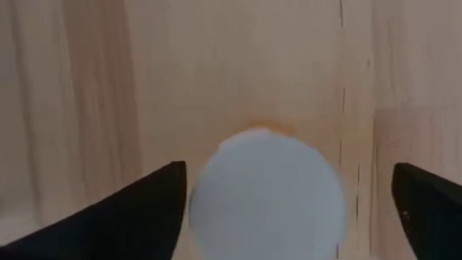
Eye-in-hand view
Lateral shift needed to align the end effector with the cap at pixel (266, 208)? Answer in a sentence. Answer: Relative to the jaws, the side-to-side position of the cap at pixel (266, 208) is 10 mm left.
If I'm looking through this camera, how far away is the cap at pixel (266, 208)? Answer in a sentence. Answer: The cap at pixel (266, 208) is at a depth of 94 mm.
